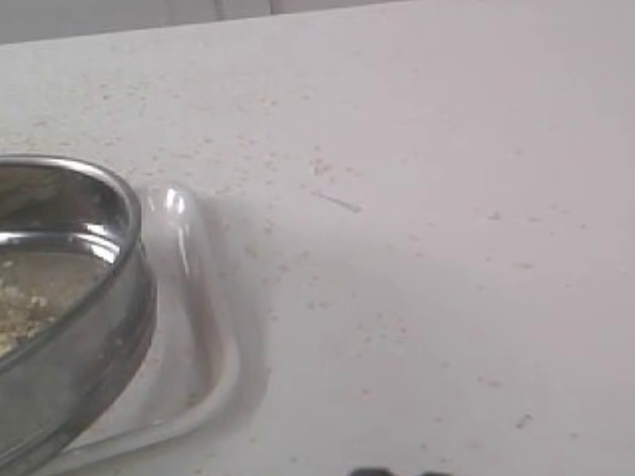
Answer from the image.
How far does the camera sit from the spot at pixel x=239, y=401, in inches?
15.1
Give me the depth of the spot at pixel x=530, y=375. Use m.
0.367
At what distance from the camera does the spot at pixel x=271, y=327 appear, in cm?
42.0
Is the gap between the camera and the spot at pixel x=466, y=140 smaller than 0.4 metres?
no
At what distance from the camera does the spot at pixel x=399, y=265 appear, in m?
0.439
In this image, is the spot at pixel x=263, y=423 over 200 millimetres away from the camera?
yes
